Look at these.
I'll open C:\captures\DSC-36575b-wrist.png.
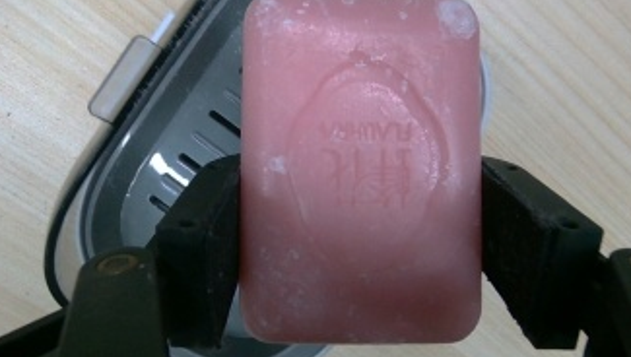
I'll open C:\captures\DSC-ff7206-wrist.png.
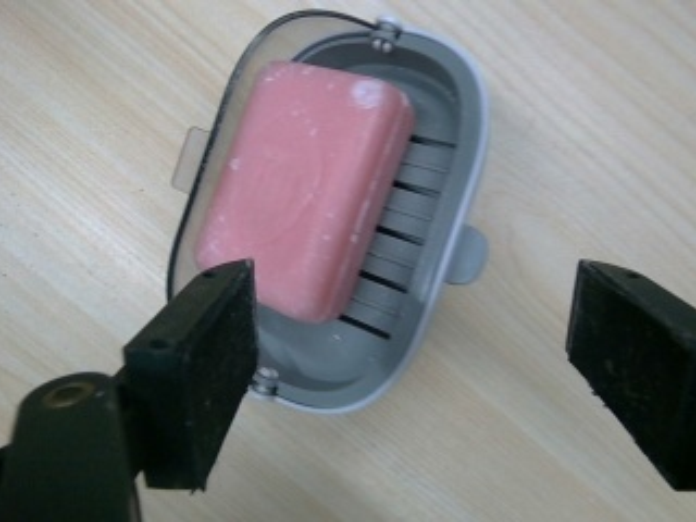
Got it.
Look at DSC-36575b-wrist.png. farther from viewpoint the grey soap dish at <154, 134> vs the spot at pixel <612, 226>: the spot at pixel <612, 226>
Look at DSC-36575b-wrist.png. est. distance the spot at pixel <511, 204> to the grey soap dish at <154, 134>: 4.1 in
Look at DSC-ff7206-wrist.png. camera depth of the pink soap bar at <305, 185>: 6.3 in
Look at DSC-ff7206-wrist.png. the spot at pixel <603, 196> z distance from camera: 8.0 in
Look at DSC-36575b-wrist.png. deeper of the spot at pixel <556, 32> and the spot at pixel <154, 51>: the spot at pixel <556, 32>
